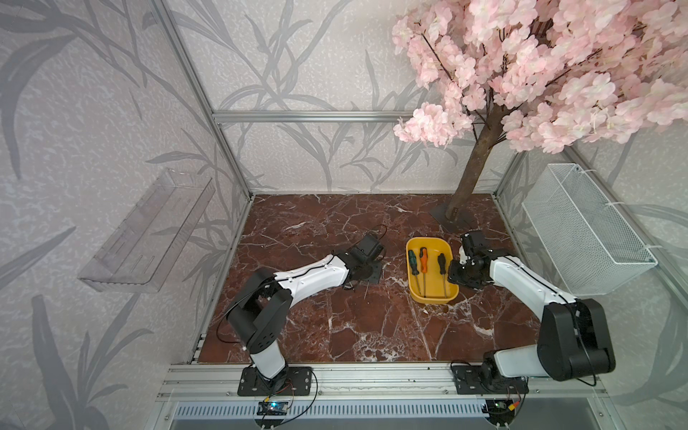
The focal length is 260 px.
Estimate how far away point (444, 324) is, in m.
0.856
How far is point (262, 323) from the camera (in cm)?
45.4
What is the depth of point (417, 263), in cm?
98.4
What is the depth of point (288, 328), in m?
0.849
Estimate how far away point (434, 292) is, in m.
0.936
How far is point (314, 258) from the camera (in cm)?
101.5
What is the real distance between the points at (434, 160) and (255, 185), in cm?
82.0
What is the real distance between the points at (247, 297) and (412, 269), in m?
0.630
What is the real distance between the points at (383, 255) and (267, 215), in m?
0.642
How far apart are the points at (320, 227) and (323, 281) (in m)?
0.561
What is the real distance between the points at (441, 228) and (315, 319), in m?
0.612
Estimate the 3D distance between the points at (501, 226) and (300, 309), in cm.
87.7
